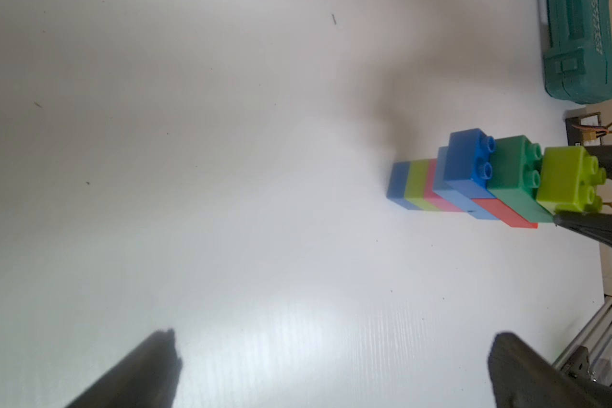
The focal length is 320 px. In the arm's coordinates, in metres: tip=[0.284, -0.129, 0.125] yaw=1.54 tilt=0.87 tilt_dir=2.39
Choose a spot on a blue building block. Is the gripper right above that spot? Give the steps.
Blue building block: at (468, 170)
Where the gripper would land: (211, 284)
Error right in the image ≈ 0.128 m
Error up in the image ≈ 0.063 m
Image right, in the arm's axes = (cos(yaw), sin(yaw)) = (cos(1.54), sin(1.54)) = (0.031, 1.000)
Image up, in the arm's axes = (-sin(yaw), cos(yaw)) = (-1.000, 0.031)
Move = error right × image right + error up × image up = 0.128 × (0.031, 1.000) + 0.063 × (-1.000, 0.031) = (-0.059, 0.130) m
Goal = tip + move = (0.284, -0.129) + (-0.059, 0.130) = (0.225, 0.001) m
Length of the move = √((-0.059)² + 0.130²) = 0.143 m
Lined up (within 0.02 m)? 0.143 ≥ 0.02, so no
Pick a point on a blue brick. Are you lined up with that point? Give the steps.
Blue brick: at (401, 168)
Where the gripper would land: (211, 284)
Error right in the image ≈ 0.151 m
Error up in the image ≈ 0.074 m
Image right, in the arm's axes = (cos(yaw), sin(yaw)) = (cos(1.54), sin(1.54)) = (0.031, 1.000)
Image up, in the arm's axes = (-sin(yaw), cos(yaw)) = (-1.000, 0.031)
Move = error right × image right + error up × image up = 0.151 × (0.031, 1.000) + 0.074 × (-1.000, 0.031) = (-0.069, 0.153) m
Goal = tip + move = (0.284, -0.129) + (-0.069, 0.153) = (0.215, 0.024) m
Length of the move = √((-0.069)² + 0.153²) = 0.168 m
Lined up (within 0.02 m)? 0.168 ≥ 0.02, so no
